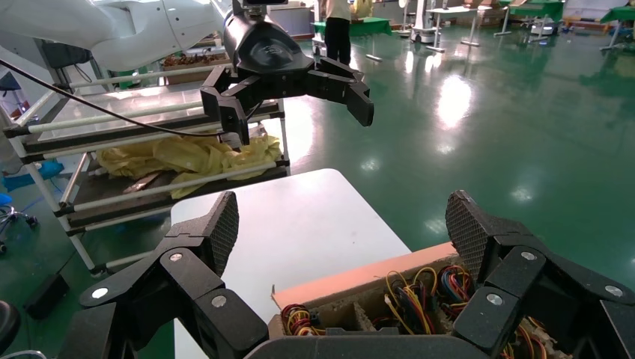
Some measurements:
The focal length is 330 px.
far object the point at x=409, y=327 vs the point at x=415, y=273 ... the point at x=415, y=273
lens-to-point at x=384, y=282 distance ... 44.7 cm
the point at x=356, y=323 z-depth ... 42.9 cm
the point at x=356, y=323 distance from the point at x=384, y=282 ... 6.6 cm
